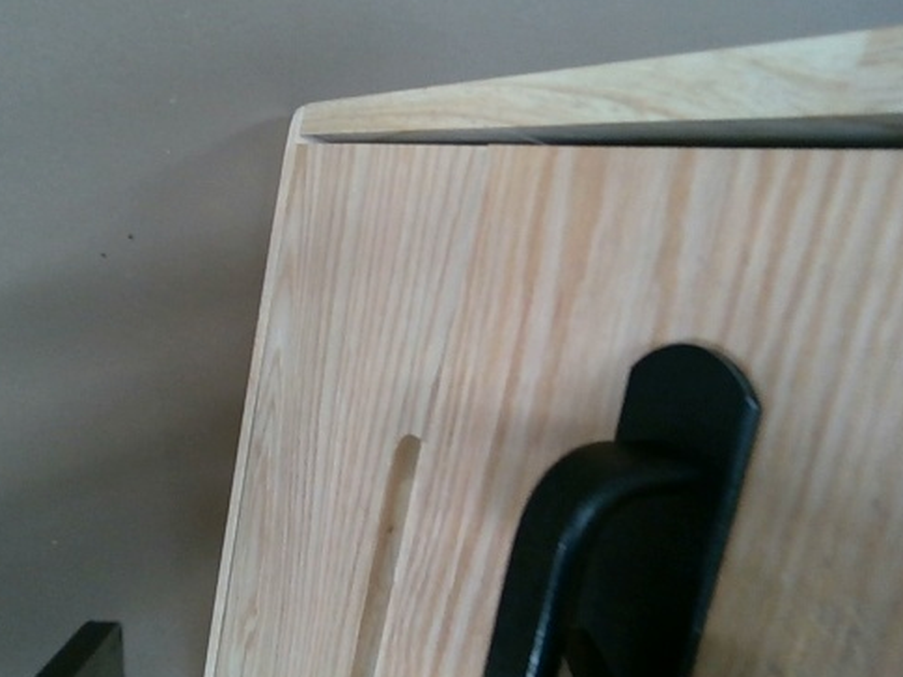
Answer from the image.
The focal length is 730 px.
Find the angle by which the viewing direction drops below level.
52°
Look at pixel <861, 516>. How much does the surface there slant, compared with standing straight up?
1°
